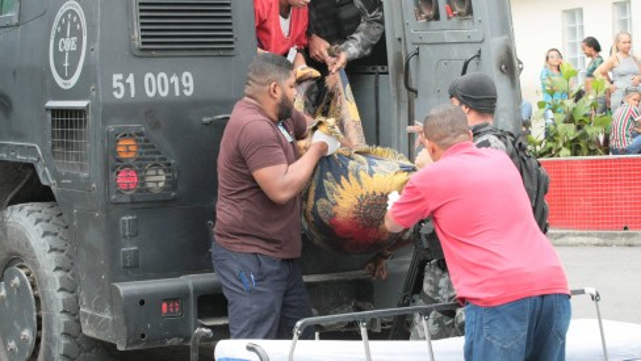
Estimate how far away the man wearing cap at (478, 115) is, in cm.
1173.4
